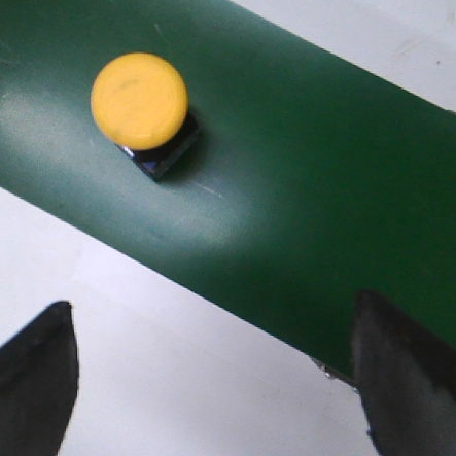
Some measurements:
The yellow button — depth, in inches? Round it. 8 inches.
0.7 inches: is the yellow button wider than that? Yes.
